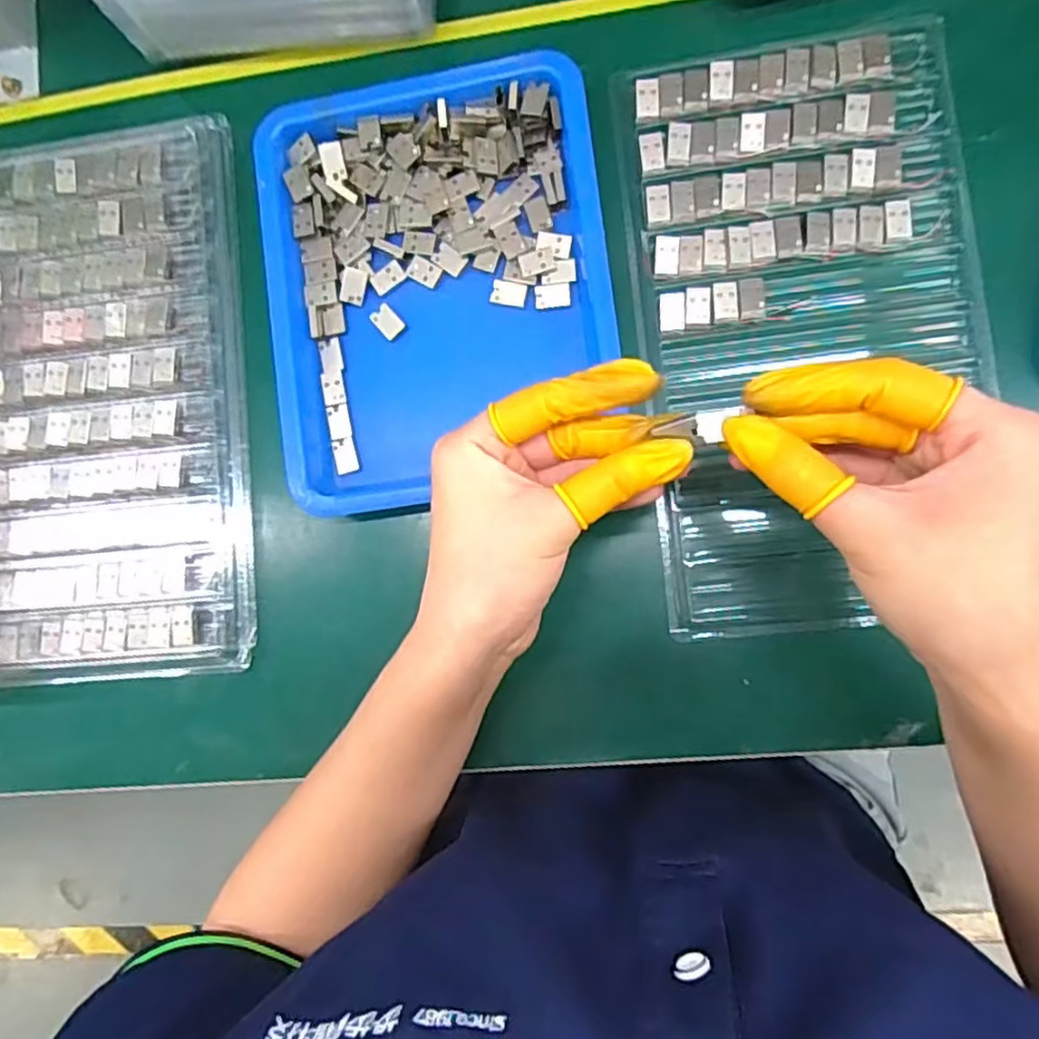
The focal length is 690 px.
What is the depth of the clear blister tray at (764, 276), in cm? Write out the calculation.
Opposite edges: (786, 41), (847, 627)
Physical size ≈ 29.0 cm
Apparent size = √((847 − 786)² + (627 − 41)²) = 589 px
Depth = focal length × physical size / apparent size = 690 × 29.0 / 589 = 34.0 cm
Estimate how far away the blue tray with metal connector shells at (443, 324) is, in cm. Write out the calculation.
Opposite edges: (367, 87), (425, 504)
Physical size ≈ 21.5 cm
Apparent size = √((425 − 367)² + (504 − 87)²) = 421 px
Depth = focal length × physical size / apparent size = 690 × 21.5 / 421 = 35.2 cm
